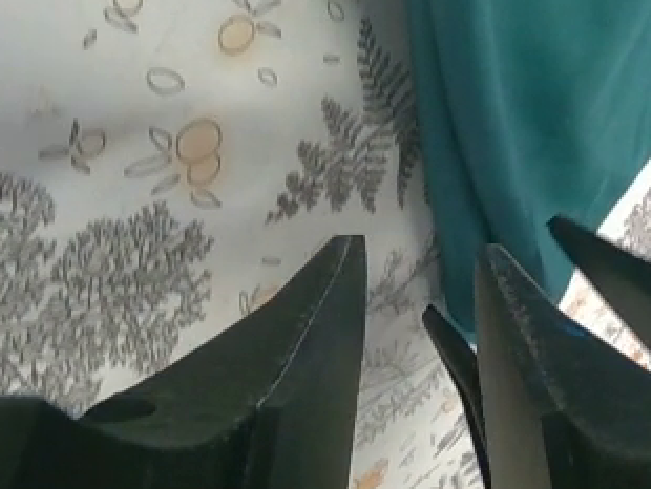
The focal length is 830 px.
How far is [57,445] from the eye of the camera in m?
0.038

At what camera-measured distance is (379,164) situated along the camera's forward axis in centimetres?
22.3

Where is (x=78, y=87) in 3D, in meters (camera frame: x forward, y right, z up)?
(0.150, -0.043, 0.028)

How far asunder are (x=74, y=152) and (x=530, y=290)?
0.291 ft

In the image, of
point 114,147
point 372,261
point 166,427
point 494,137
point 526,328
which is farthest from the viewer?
point 372,261

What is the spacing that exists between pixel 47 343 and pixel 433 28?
4.38 inches

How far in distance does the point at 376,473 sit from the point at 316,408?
0.246 meters

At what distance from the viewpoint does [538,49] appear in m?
0.232

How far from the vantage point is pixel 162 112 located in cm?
16.5

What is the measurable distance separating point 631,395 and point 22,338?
0.425 ft

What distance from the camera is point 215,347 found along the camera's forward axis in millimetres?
98

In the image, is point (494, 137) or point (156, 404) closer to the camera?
point (156, 404)

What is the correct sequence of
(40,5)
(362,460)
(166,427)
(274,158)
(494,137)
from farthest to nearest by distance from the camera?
(362,460), (494,137), (274,158), (40,5), (166,427)

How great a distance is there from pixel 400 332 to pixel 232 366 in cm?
19.5

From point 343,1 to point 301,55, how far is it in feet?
0.051

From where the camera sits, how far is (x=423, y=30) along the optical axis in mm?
197

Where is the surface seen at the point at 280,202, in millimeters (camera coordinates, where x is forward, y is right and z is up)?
(204, -11, 11)

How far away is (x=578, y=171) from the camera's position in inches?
10.95

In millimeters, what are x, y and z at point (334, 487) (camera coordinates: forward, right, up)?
(112, 2, -32)

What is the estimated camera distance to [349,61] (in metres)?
0.194

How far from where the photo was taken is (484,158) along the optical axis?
0.738ft

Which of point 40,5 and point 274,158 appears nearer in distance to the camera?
point 40,5
